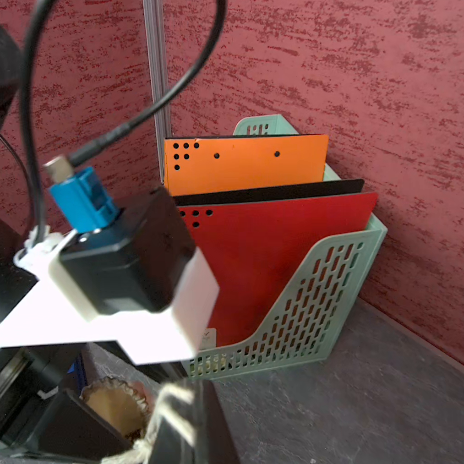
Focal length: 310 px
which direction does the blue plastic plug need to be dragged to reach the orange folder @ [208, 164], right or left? Right.
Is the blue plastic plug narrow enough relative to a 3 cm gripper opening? Yes.
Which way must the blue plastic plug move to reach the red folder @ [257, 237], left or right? Right.
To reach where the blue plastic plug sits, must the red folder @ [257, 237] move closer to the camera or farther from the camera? Closer.
